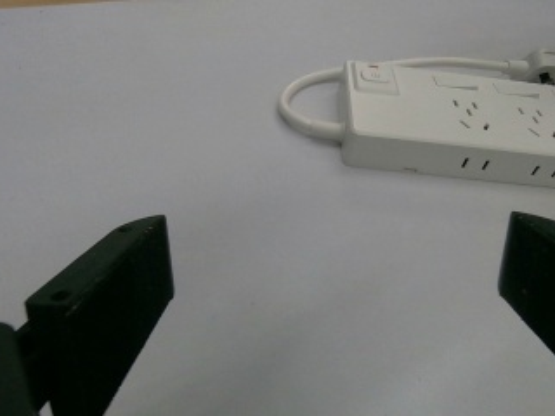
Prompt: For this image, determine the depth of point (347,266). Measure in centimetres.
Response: 17.4 cm

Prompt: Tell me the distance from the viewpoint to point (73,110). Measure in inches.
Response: 9.3 in

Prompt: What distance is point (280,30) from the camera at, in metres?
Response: 0.341 m

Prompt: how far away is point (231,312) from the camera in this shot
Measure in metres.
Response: 0.155 m

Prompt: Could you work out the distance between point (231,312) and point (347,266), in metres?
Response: 0.057 m

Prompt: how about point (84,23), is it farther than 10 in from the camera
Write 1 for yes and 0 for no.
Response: 1

